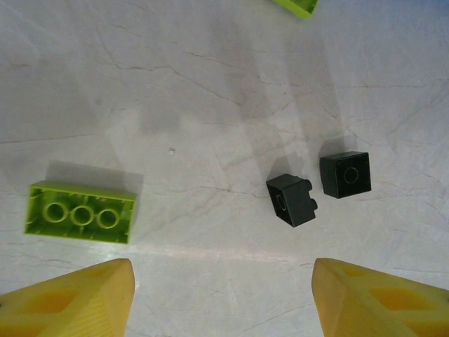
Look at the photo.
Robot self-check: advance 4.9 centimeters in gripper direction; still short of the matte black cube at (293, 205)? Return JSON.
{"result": true}
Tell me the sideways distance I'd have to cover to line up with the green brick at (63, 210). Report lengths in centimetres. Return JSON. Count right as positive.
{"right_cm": -10.7}
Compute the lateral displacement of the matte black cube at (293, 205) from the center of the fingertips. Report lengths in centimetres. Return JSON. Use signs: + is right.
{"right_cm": 5.2}
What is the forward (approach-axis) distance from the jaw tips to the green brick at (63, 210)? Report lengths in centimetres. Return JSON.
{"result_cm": 8.7}
